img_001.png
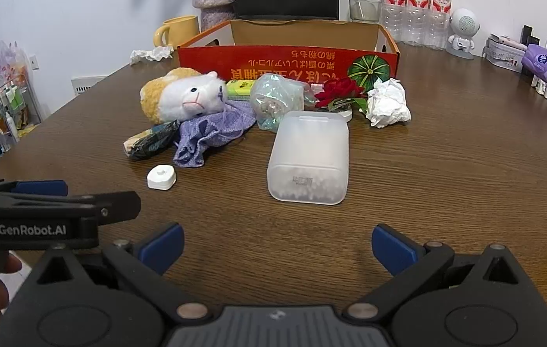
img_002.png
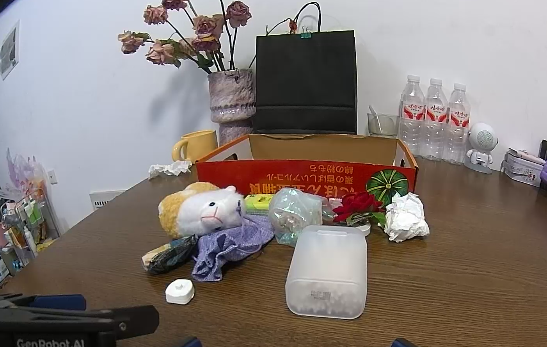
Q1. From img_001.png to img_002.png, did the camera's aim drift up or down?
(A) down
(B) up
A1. B

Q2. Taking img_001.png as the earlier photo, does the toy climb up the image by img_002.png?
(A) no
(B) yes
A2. A

